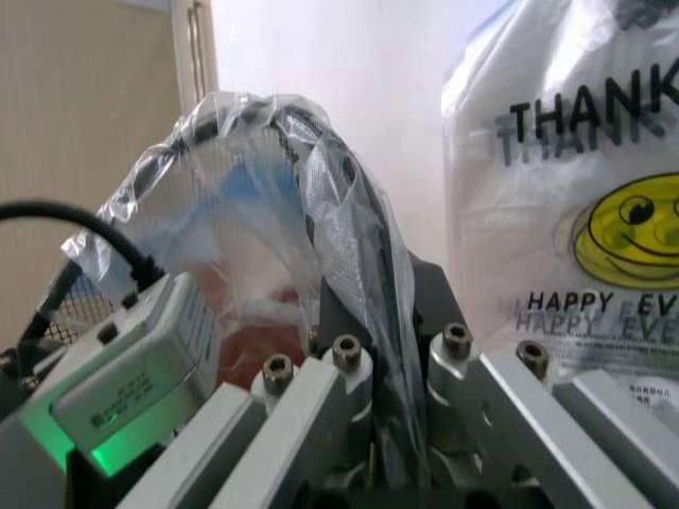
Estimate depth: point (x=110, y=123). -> approx. 1.771 m
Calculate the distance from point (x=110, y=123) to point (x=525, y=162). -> approx. 2.021 m
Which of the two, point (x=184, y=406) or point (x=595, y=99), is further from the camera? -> point (x=595, y=99)
